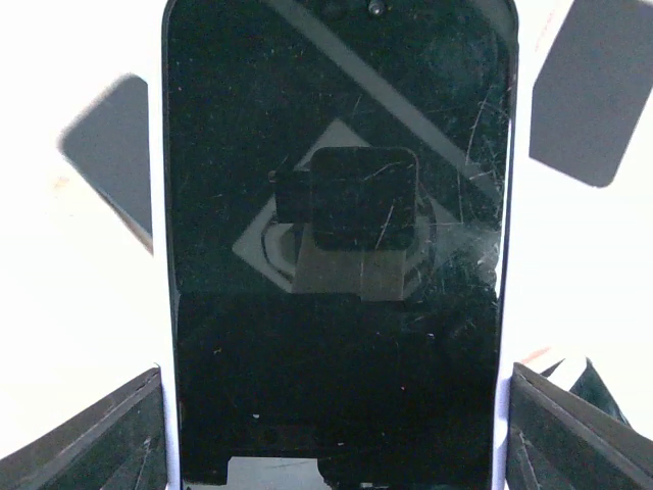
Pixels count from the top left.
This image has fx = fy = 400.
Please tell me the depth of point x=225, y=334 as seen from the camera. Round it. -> About 8 centimetres.
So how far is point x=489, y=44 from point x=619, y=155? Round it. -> About 22 centimetres.
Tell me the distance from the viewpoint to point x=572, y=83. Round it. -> About 25 centimetres.
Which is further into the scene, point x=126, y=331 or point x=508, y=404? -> Point x=126, y=331.
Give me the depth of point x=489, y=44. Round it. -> About 8 centimetres.
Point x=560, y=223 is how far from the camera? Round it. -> About 24 centimetres.
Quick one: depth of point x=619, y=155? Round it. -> About 24 centimetres.
